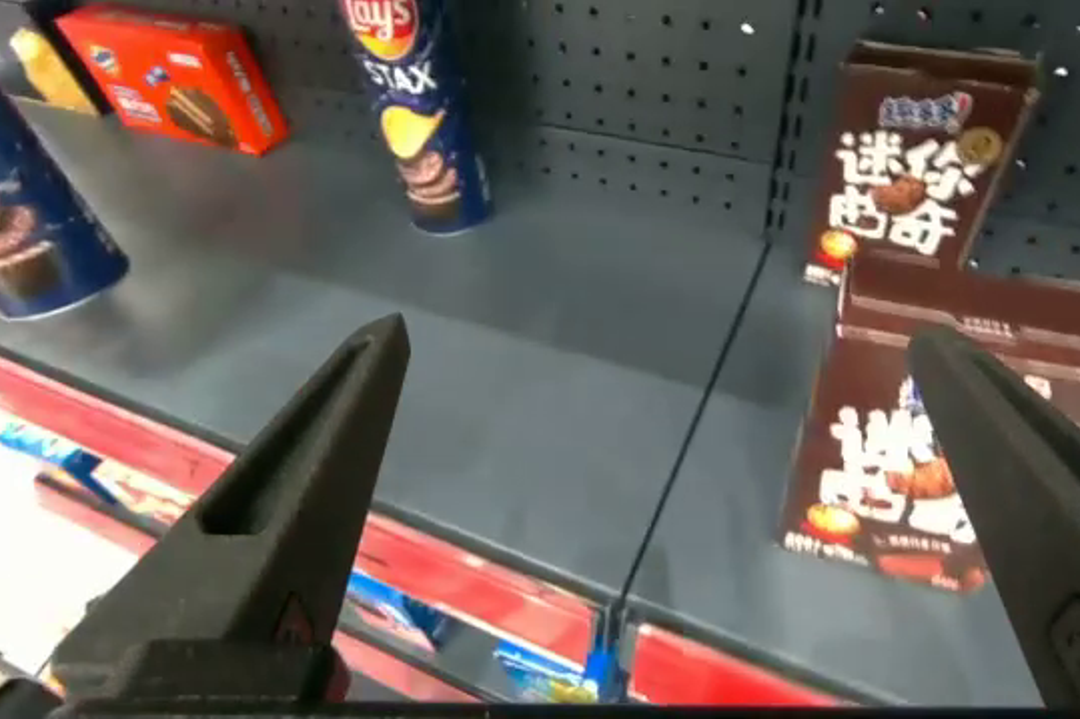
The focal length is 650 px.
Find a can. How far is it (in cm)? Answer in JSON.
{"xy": [399, 27], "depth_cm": 37.5}
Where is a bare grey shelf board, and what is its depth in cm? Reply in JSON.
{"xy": [568, 307], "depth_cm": 43.2}
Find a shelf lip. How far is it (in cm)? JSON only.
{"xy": [513, 605], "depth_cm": 32.7}
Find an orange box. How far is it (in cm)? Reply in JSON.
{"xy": [171, 65], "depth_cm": 54.6}
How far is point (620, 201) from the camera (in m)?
0.499
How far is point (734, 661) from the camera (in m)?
0.290
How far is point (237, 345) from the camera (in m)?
0.434
